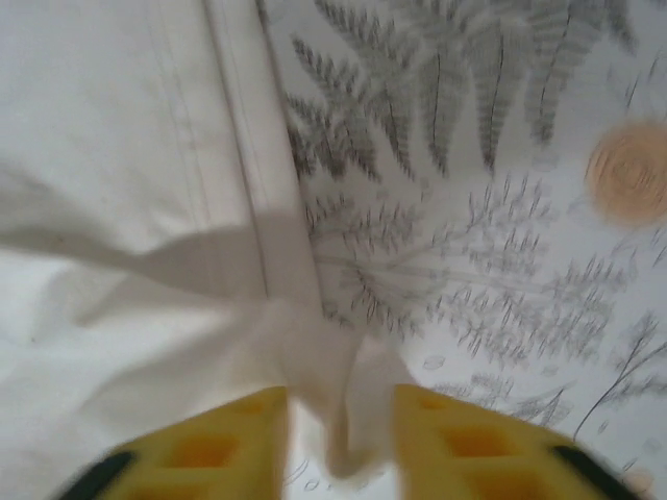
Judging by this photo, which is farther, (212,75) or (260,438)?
(212,75)

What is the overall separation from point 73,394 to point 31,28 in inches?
5.59

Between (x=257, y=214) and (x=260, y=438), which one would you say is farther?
(x=257, y=214)

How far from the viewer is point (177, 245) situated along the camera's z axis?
158mm

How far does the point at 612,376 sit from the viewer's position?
164mm

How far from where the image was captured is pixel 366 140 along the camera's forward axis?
0.507ft

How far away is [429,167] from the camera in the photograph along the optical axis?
0.510 feet

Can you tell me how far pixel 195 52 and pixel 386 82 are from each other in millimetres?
73

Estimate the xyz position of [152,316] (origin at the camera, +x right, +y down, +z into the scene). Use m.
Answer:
(-0.069, 0.025, 0.153)

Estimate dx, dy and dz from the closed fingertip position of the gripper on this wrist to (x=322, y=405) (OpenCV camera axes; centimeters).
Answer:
(-0.6, 1.8, 4.6)

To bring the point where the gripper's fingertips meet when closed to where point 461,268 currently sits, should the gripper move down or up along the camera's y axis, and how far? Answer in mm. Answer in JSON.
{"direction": "up", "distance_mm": 28}

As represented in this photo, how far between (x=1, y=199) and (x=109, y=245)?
5.0 cm

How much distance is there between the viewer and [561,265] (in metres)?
0.16

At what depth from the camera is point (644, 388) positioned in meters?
0.16

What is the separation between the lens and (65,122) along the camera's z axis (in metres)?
0.16

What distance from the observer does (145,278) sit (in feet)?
0.51

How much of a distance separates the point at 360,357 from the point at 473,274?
0.182 feet

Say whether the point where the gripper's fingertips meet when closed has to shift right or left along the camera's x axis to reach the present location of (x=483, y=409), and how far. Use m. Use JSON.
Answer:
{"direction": "right", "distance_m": 0.026}

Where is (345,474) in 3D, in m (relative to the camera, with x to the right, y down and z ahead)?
(0.003, 0.080, 0.144)

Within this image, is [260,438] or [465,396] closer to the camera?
[260,438]

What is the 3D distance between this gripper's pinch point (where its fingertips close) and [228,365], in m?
0.07

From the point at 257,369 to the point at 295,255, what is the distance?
45 mm

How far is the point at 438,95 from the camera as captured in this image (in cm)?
15.2

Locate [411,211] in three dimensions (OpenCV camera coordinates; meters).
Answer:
(0.029, -0.015, 0.158)

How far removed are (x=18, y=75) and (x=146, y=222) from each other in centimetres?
7.4
